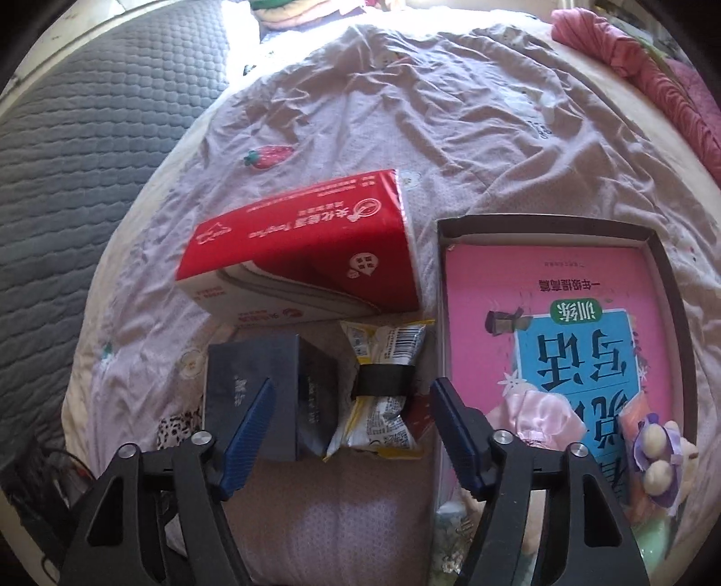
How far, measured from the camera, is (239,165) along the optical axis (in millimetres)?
347

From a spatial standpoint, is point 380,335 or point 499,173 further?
point 499,173

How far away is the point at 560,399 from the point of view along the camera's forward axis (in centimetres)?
12.1

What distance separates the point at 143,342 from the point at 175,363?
0.292 feet

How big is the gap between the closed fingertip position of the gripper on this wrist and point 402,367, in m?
0.041

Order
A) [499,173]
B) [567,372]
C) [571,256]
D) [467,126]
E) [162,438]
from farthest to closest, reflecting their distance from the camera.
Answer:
[467,126], [499,173], [162,438], [571,256], [567,372]

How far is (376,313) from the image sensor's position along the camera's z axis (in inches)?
8.23

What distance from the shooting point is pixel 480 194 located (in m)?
0.226

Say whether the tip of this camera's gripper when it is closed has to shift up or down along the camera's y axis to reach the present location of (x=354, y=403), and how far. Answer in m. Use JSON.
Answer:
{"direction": "down", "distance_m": 0.023}

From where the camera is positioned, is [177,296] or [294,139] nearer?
[177,296]

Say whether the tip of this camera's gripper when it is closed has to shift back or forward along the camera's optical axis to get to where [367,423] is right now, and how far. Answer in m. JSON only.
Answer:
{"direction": "forward", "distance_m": 0.026}

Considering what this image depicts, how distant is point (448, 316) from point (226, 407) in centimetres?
15.9

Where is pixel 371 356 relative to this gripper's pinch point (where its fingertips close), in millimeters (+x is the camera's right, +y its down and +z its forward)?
(9, -6, 47)

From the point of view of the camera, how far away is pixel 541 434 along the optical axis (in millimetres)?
109

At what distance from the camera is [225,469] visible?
6.4 cm

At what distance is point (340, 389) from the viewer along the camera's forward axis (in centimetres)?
20.7

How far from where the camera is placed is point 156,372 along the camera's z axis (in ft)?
0.804

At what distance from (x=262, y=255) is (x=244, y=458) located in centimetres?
12.1

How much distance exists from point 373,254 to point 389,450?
121 millimetres

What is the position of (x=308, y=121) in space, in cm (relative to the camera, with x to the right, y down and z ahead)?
(-7.4, -29.5, 36.4)

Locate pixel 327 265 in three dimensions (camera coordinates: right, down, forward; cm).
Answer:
(-1.6, -2.5, 16.3)

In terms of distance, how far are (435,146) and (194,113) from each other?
2.753ft

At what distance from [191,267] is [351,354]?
0.461 feet

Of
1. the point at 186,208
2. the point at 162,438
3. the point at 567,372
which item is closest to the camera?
the point at 567,372

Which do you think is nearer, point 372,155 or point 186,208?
point 372,155

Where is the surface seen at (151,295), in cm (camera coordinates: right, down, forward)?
(-27.1, -1.9, 29.9)

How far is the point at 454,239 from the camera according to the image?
19.4 cm
